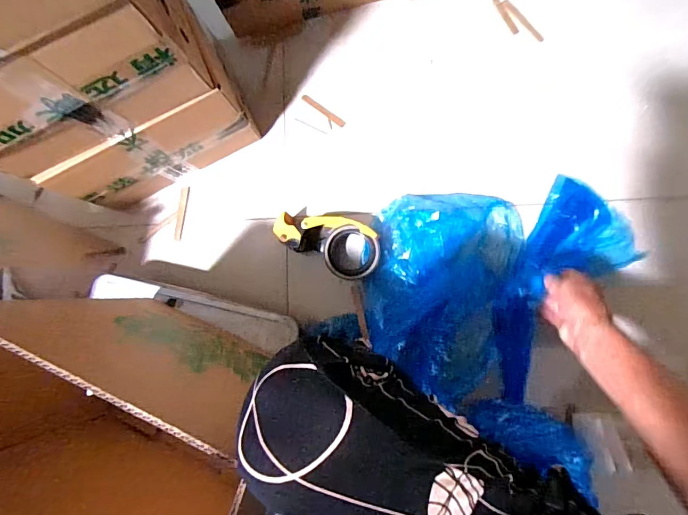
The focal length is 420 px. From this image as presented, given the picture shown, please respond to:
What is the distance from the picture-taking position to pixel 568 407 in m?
0.620

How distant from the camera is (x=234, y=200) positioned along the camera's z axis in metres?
0.725

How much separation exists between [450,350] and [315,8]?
0.597 metres

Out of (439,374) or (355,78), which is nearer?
(439,374)

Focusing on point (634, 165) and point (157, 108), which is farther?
point (634, 165)

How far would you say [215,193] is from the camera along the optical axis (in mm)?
725

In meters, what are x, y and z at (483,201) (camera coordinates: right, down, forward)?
(0.226, -0.091, 0.677)

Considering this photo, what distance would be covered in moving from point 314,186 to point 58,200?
49.2 cm

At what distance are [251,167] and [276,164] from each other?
0.044 metres

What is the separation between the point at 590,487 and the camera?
54.2 cm

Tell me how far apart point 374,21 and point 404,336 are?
1.756ft

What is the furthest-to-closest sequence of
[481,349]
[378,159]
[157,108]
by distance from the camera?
[378,159] > [481,349] > [157,108]

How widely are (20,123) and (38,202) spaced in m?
0.359

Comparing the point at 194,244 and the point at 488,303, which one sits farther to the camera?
the point at 194,244

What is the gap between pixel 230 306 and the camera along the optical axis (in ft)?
2.056

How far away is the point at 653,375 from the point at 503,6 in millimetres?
620

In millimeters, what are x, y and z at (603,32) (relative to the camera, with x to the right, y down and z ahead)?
(411, -357, 661)

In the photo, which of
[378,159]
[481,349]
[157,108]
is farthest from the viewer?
[378,159]

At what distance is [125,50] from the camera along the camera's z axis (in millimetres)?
421

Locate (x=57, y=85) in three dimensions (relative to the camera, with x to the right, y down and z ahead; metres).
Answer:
(-0.299, -0.179, 0.435)

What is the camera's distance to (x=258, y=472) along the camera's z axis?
9.50 inches

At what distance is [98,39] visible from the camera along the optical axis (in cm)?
39.6

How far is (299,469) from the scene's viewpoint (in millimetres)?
234
